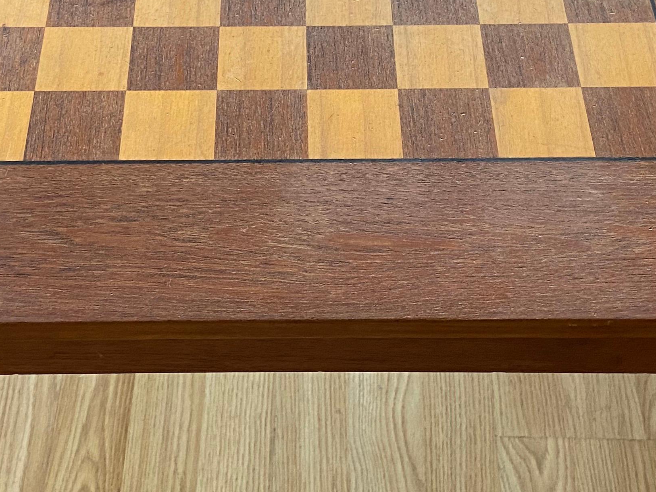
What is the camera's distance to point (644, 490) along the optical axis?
1.37m

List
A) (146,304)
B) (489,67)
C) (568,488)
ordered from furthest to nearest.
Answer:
(568,488), (489,67), (146,304)

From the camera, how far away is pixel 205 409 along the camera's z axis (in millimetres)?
1430

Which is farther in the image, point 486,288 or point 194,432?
point 194,432

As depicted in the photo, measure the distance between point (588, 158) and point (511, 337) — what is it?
161mm

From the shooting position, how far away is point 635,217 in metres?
0.90

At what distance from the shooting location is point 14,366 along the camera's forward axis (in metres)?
0.88

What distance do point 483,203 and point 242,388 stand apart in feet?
2.02

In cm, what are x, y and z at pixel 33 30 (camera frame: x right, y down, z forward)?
(-24, -18, 101)

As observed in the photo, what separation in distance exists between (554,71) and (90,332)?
1.37ft

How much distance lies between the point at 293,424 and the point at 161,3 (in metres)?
0.56

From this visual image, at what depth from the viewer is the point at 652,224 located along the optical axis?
89 centimetres

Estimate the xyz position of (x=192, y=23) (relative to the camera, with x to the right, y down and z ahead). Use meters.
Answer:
(-0.11, -0.18, 1.02)

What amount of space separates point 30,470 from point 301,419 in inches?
11.9

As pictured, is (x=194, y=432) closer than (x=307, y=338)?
No

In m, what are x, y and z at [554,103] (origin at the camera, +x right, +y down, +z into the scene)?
(0.17, -0.11, 0.97)

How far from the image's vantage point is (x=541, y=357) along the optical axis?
0.89 meters

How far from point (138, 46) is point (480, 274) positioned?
0.34 metres

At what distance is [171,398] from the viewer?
4.72 feet

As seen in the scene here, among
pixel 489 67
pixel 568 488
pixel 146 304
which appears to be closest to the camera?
pixel 146 304

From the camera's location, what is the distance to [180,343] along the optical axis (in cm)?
87

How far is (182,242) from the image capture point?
0.88 m

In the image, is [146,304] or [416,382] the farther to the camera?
[416,382]
